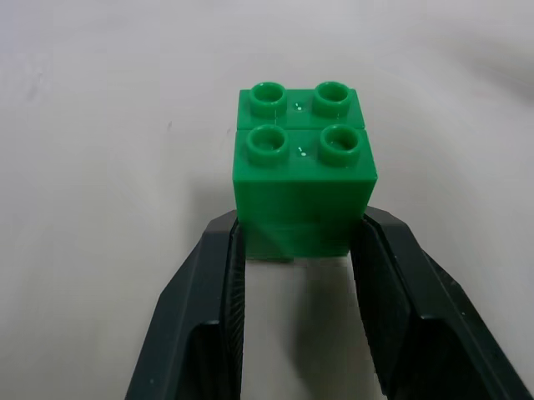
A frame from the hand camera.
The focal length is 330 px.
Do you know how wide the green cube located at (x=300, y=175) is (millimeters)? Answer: 33 millimeters
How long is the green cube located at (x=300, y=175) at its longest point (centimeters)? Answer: 5.0 centimeters
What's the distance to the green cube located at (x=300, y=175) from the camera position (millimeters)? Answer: 77 millimeters
